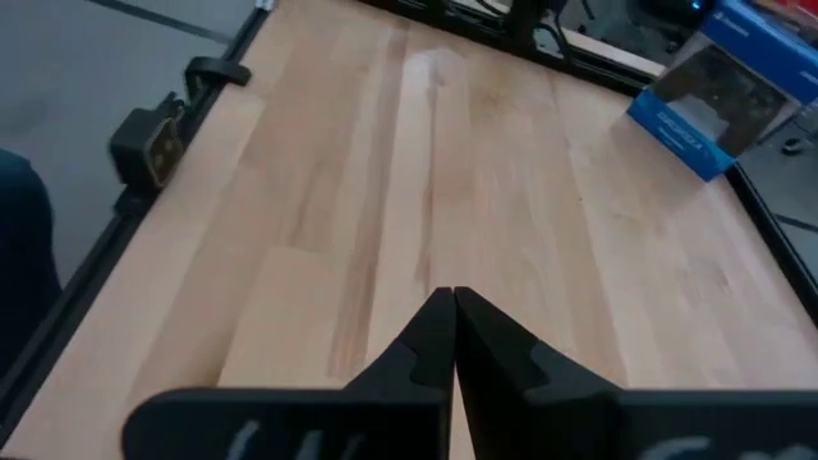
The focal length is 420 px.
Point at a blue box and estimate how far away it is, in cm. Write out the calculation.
Location: (736, 84)
Endpoints: (683, 46), (775, 127)
Size in pixels = √((775 − 683)² + (127 − 46)²) = 123 px
Real size ≈ 15.8 cm
Depth = focal length × real size / size in pixels = 420 × 15.8 / 123 = 54.0 cm
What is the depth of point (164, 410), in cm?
3.6
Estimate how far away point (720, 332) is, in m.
0.429
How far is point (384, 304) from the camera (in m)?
0.331
